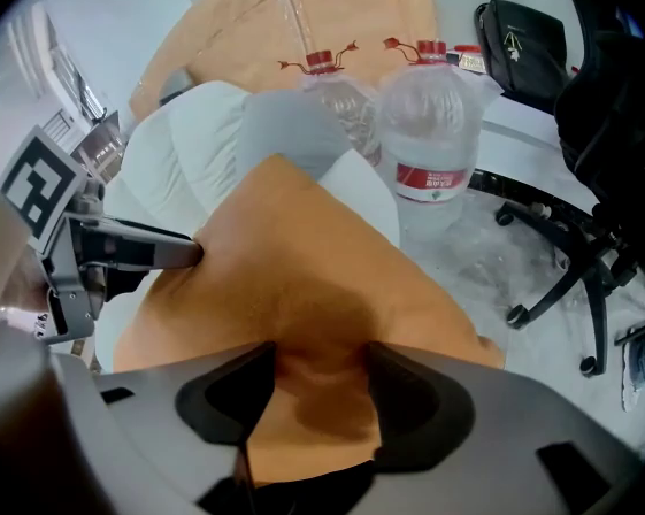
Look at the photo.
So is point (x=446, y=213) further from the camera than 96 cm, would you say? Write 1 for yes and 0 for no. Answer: 0
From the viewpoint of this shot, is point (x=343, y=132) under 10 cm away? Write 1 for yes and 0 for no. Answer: 0
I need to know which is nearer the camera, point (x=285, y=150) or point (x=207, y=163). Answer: Point (x=285, y=150)
